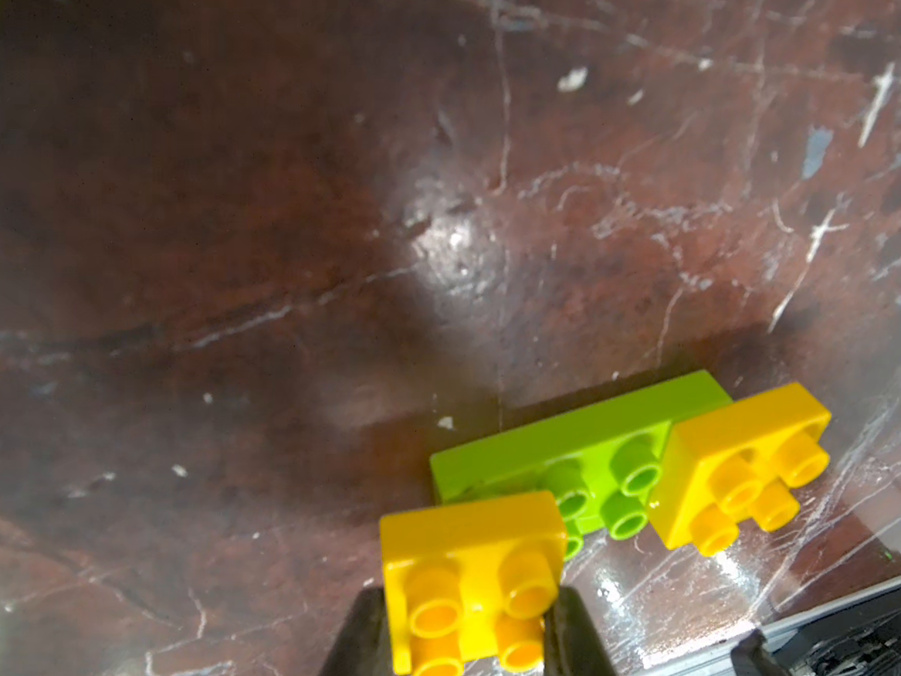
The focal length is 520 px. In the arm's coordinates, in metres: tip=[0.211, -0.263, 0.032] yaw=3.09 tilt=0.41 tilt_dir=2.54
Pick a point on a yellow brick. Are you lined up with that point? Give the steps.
Yellow brick: at (473, 574)
Spot straight below the gripper: (435, 507)
Offset right in the image ~ 0.000 m
Offset up in the image ~ 0.015 m (measured parallel to the ground, though from here the point appears below the landing spot)
Image right, in the arm's axes = (cos(yaw), sin(yaw)) = (cos(3.09), sin(3.09)) = (-0.999, 0.052)
Image up, in the arm's axes = (-sin(yaw), cos(yaw)) = (-0.052, -0.999)
Move = offset right * image right + offset up * image up = 0.000 * (-0.999, 0.052) + 0.015 * (-0.052, -0.999) = (-0.001, -0.015) m
New position = tip + move = (0.211, -0.263) + (-0.001, -0.015) = (0.210, -0.278) m
Length of the move = sqrt((-0.001)**2 + (-0.015)**2) = 0.015 m
Lined up (within 0.02 m)? 0.015 < 0.02, so yes
